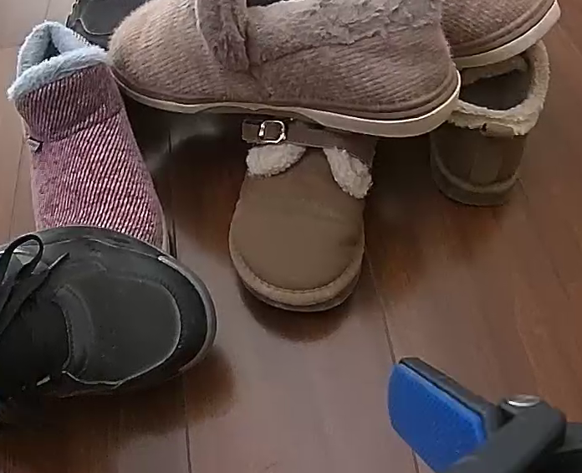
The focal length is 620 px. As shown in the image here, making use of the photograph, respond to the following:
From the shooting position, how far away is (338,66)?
0.364 m

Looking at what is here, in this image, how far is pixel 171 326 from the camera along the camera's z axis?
364 mm

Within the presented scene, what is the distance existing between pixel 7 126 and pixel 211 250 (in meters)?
0.265

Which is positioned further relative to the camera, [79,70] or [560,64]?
[560,64]

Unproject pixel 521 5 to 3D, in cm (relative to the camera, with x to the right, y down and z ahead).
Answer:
(16.5, -15.8, 39.8)

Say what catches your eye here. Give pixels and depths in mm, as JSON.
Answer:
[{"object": "tan slipper", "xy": [299, 53], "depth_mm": 368}, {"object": "buckled boot", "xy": [299, 223], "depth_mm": 428}]

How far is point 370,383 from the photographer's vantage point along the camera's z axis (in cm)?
41.5

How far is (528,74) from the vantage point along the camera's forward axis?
0.466 m

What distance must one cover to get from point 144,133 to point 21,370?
0.939 feet

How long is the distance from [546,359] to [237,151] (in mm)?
305

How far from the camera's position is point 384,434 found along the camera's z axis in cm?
39.4

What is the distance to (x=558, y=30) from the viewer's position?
62.5 centimetres

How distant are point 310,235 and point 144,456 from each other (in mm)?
185

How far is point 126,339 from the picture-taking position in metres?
0.358

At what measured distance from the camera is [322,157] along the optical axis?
0.442m

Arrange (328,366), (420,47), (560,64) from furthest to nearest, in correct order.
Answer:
(560,64), (328,366), (420,47)

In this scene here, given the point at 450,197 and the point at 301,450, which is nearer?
the point at 301,450

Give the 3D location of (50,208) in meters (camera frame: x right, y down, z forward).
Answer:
(-0.177, -0.021, 0.441)
